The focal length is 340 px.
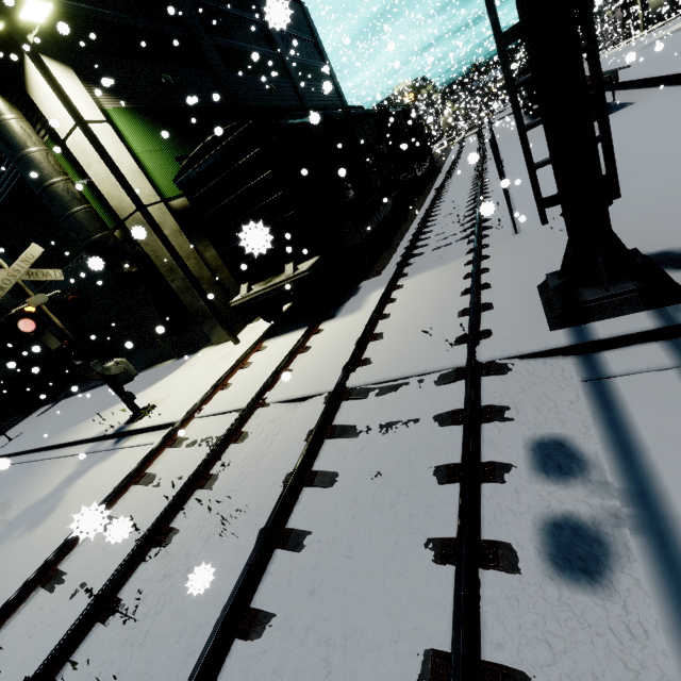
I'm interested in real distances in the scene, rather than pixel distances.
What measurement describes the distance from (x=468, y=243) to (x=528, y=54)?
5.20 m

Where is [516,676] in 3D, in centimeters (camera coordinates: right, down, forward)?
(105, 199, 202)

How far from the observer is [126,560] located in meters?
4.37

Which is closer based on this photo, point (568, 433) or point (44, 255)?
point (568, 433)

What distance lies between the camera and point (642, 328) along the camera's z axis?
368cm

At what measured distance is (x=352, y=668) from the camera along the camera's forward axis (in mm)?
2457

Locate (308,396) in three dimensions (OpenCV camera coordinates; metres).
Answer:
(-0.58, 0.99, 6.05)

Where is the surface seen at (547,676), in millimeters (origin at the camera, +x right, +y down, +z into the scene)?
(1210, 1963, 1991)

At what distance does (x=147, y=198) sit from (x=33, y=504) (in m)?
9.03

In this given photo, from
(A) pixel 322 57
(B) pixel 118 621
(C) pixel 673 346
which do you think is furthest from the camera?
(A) pixel 322 57

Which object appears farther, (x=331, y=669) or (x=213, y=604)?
(x=213, y=604)

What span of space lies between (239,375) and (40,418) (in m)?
16.1

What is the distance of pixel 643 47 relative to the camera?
3547 centimetres

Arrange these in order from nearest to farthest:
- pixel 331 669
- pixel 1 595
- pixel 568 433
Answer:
pixel 331 669 < pixel 568 433 < pixel 1 595

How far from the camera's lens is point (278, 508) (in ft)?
12.6

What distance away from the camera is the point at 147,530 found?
4676 mm

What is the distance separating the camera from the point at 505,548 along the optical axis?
2.59m

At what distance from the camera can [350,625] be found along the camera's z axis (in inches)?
105

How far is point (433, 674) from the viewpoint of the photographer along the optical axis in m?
2.17

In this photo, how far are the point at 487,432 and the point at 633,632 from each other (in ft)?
5.75

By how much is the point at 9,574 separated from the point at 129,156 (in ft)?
35.5

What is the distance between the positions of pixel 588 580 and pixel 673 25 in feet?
225

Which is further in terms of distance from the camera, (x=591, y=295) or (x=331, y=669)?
(x=591, y=295)
